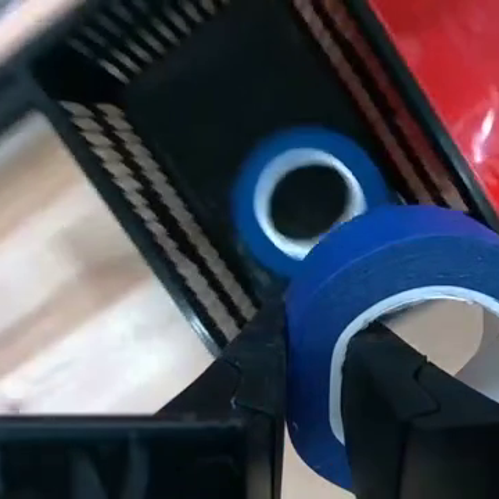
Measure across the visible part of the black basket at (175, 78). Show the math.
Physical span ≈ 11.3 cm
Opposite edges: (123, 226), (397, 55)
Apparent span = √((397 - 123)² + (226 - 55)²) = 323 px
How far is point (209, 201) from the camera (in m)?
0.213
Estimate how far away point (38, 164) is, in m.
0.216
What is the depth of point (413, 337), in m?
0.222
